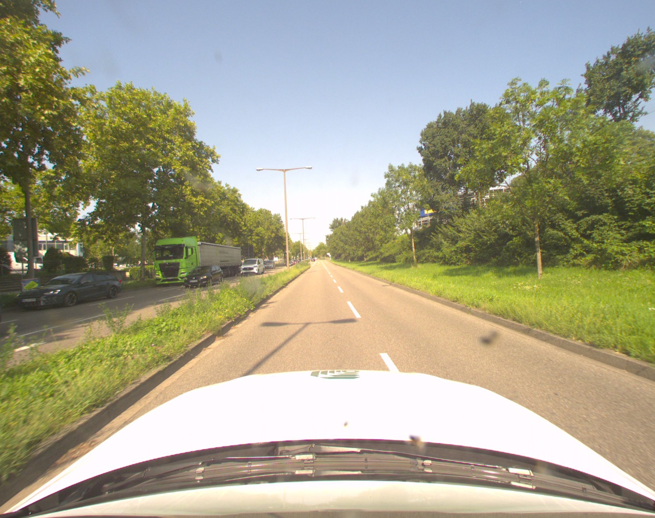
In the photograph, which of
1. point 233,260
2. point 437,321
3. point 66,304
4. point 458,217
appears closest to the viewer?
point 437,321

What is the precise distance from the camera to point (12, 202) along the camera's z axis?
3580 cm

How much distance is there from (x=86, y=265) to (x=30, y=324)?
27.6 meters

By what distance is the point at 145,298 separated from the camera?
15.3 metres

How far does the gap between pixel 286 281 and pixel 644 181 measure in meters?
16.4

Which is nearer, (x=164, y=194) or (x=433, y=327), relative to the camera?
(x=433, y=327)

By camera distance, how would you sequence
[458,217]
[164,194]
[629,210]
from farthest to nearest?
[458,217] > [164,194] > [629,210]

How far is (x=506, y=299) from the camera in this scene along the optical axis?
755 cm

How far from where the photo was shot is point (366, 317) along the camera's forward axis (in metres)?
7.87

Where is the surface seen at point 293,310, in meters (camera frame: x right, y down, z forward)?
(-1.06, 1.57, 9.33)

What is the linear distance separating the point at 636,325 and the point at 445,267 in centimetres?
1792

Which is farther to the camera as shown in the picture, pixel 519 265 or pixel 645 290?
pixel 519 265

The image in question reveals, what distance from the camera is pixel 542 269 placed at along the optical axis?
1335cm

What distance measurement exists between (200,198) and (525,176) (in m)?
21.4

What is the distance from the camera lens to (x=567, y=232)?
1317cm

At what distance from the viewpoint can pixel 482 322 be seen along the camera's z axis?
6.91 metres

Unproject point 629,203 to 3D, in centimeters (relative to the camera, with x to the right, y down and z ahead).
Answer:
(1197, -219, 1170)

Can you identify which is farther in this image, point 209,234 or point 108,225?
point 209,234

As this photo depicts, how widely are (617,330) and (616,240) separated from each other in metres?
10.3

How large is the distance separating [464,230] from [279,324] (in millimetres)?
19056

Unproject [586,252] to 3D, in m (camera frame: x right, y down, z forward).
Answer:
(11.51, -0.26, 13.14)

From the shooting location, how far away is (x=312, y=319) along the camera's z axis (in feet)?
25.7

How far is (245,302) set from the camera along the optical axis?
869 centimetres
